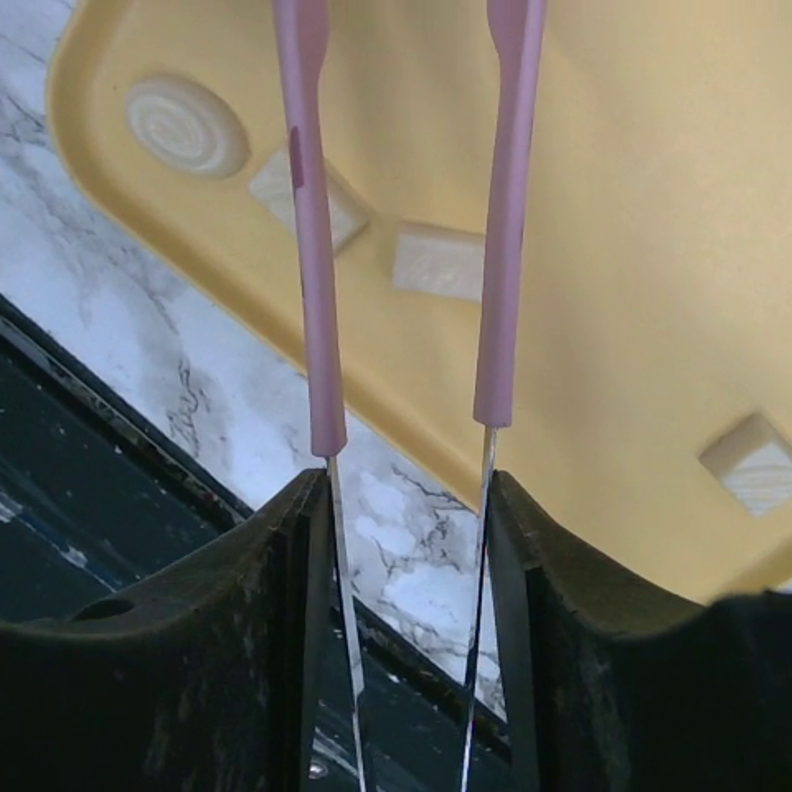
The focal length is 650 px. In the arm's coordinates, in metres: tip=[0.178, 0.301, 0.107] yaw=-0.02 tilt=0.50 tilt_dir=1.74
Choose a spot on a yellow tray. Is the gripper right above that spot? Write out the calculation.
Yellow tray: at (743, 235)
Where the gripper would land: (444, 360)
Gap right in the image ≈ 0.096 m
Gap up in the image ≈ 0.045 m
Image right, in the arm's axes = (cos(yaw), sin(yaw)) = (cos(-0.02), sin(-0.02)) = (1.000, -0.020)
Image up, in the arm's axes = (-sin(yaw), cos(yaw)) = (0.020, 1.000)
Move = gap right · image right + gap up · image up = 0.096 · (1.000, -0.020) + 0.045 · (0.020, 1.000) = (0.097, 0.043) m
Target = tip + move = (0.178, 0.301) + (0.097, 0.043) = (0.275, 0.344) m
Length of the move = √(0.097² + 0.043²) = 0.106 m
Lined up (within 0.02 m)? 0.106 ≥ 0.02, so no
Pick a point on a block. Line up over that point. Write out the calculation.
Block: at (753, 461)
Where the gripper would land: (444, 360)
Gap right in the image ≈ 0.108 m
Gap up in the image ≈ -0.030 m
Image right, in the arm's axes = (cos(yaw), sin(yaw)) = (cos(-0.02), sin(-0.02)) = (1.000, -0.020)
Image up, in the arm's axes = (-sin(yaw), cos(yaw)) = (0.020, 1.000)
Move = gap right · image right + gap up · image up = 0.108 · (1.000, -0.020) + (-0.030) · (0.020, 1.000) = (0.107, -0.032) m
Target = tip + move = (0.178, 0.301) + (0.107, -0.032) = (0.285, 0.269) m
Length of the move = √(0.107² + (-0.032)²) = 0.112 m
Lined up already (within 0.02 m)? 0.112 ≥ 0.02, so no
